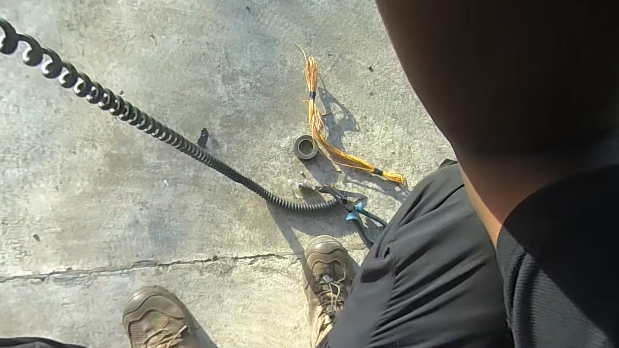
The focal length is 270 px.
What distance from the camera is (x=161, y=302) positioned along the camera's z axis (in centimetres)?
51.9

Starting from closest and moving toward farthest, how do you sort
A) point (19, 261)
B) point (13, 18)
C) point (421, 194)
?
1. point (421, 194)
2. point (19, 261)
3. point (13, 18)

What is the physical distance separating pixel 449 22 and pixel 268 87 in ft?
1.714

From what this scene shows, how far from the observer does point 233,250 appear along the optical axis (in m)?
0.586

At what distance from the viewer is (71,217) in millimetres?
571

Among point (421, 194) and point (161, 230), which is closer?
point (421, 194)

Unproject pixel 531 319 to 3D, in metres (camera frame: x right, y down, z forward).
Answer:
(0.110, 0.072, 0.133)

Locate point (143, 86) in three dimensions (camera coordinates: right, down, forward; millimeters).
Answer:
(-384, -203, 620)

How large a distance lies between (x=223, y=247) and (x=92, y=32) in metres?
0.589

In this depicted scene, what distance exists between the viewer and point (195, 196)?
595mm

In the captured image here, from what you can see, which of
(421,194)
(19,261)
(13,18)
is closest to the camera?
(421,194)

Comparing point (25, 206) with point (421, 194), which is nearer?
point (421, 194)

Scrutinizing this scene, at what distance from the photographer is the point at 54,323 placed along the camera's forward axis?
21.53 inches

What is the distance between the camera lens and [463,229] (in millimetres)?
206

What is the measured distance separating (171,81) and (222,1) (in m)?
0.240

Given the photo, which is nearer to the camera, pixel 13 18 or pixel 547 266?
pixel 547 266

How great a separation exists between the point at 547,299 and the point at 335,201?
0.484m

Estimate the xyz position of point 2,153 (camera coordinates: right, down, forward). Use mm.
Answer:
(-655, -44, 573)

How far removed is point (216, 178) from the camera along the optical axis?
0.603 metres

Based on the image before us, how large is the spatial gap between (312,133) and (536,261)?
0.522 m

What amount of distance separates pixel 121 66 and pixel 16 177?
32.2 cm

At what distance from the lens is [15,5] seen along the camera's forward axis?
62.2 centimetres

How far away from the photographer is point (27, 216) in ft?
1.853
